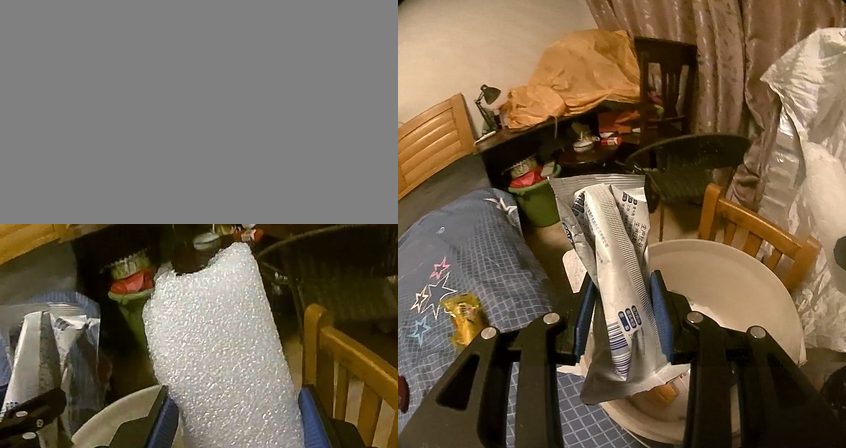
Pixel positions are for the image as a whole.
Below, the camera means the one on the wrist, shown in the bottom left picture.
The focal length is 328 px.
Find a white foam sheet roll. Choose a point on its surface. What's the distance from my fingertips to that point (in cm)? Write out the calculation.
Where the fingertips would meet: pixel (239, 399), depth ≈ 12.9 cm
White foam sheet roll: pixel (228, 373), depth ≈ 12.0 cm
Forward = object depth - fingertip depth = 12.0 - 12.9 = -0.9 cm
Right of the fingertips ≈ -0.4 cm
Down from the fingertips ≈ -1.3 cm
Straight-line distance = √(forward² + right² + down²) = √((-0.9)² + (-0.4)² + (-1.3)²) = 1.6 cm
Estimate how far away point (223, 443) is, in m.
0.110
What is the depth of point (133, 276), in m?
1.301
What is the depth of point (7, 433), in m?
0.124
